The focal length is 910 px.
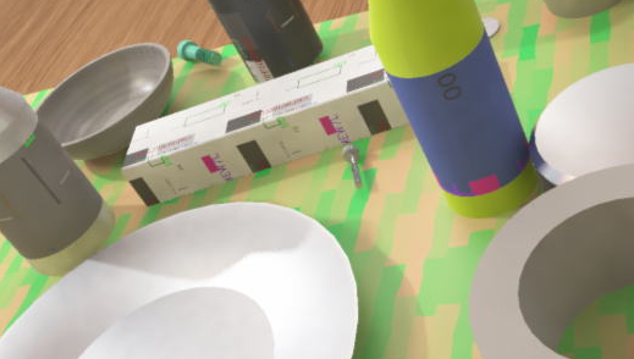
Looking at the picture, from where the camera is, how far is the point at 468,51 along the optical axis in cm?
37.5

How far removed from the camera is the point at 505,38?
53.3cm

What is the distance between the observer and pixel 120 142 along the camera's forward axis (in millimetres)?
605

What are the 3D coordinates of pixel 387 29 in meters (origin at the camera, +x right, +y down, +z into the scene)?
(0.029, -0.062, 0.372)

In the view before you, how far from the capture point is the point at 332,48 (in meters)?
0.613

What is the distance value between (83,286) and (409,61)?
0.235 m

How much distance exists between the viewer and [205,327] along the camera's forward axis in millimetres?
449

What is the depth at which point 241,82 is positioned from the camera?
63.2 centimetres

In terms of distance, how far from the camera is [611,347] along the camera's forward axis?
34.5cm

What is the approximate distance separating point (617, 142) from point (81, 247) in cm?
31.9

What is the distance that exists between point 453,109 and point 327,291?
10.1cm

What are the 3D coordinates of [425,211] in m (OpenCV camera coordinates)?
(0.054, 0.016, 0.449)

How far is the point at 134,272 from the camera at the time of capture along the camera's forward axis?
49.7cm

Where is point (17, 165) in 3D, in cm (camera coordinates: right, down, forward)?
(-16.4, -0.8, 50.7)

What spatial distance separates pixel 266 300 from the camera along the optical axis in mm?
442
